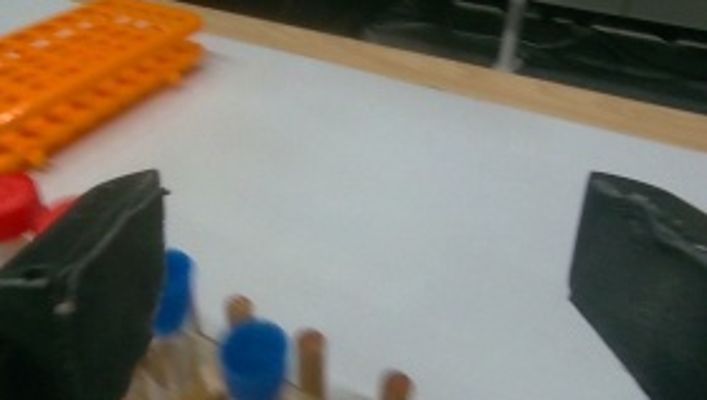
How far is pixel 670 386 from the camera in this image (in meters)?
0.077

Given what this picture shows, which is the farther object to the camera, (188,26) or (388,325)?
(188,26)

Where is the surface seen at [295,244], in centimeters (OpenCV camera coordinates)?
(-3.4, 2.6, 32.1)

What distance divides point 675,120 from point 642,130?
39mm

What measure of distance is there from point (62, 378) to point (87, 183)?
0.333 m

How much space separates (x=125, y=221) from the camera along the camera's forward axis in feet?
0.237

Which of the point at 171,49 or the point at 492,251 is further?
the point at 171,49

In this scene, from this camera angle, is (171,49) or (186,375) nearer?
(186,375)

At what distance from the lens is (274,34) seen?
59.6 cm

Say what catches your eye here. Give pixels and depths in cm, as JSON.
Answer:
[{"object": "orange tube rack", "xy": [31, 87], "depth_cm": 36.9}]

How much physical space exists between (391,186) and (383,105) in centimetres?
10.4

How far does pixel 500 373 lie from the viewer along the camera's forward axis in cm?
26.1

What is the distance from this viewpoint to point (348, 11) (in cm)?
197.0

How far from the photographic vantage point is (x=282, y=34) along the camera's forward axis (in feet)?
1.957

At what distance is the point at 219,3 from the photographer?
1.713 meters

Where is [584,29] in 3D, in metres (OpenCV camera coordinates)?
(0.856, -0.640, 2.084)

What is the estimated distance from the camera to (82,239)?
6.7cm
